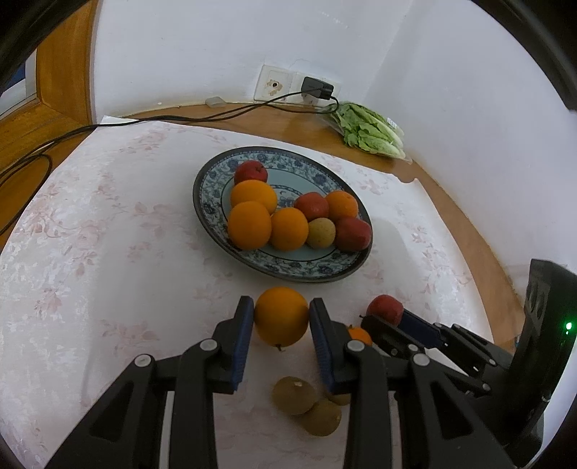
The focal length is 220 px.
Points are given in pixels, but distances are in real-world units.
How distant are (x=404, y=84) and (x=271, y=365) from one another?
0.766 meters

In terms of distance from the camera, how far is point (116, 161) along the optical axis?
189 mm

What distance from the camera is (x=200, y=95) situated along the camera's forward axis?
33.0cm

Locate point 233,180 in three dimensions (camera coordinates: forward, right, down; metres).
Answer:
(0.212, -0.046, -0.066)

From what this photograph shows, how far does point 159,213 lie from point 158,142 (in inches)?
5.26

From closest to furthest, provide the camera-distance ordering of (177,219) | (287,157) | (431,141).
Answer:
(177,219) → (287,157) → (431,141)

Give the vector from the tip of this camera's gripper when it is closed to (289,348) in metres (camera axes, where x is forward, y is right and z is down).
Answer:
(0.007, 0.006, 0.033)

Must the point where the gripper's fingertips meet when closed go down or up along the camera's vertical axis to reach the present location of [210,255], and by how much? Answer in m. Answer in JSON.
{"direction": "up", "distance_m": 0.028}

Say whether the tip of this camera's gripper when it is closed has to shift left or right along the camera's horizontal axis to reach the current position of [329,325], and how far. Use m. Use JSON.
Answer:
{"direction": "right", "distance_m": 0.022}

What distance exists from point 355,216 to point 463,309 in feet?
0.688

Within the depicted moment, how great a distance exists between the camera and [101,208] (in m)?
0.149

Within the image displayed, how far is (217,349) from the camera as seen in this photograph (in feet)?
0.245

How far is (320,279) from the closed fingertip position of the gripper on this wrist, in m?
0.039

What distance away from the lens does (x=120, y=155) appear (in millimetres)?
196

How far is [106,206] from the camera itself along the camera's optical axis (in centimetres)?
15.3

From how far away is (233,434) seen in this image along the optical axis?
93 millimetres

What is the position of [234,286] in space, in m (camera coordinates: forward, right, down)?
(0.152, -0.032, 0.029)

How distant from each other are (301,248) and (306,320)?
0.250 ft

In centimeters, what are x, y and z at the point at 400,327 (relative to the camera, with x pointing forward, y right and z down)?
(15.4, 10.0, 6.7)

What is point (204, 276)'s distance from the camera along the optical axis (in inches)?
5.88

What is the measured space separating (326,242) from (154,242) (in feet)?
0.450

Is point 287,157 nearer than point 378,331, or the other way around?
point 378,331

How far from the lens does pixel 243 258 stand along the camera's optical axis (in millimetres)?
146

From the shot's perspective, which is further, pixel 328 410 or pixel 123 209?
pixel 123 209

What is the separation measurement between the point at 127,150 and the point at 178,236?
15.9 centimetres

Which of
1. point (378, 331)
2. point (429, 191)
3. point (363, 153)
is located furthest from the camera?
point (429, 191)

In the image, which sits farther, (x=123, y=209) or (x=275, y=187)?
(x=275, y=187)
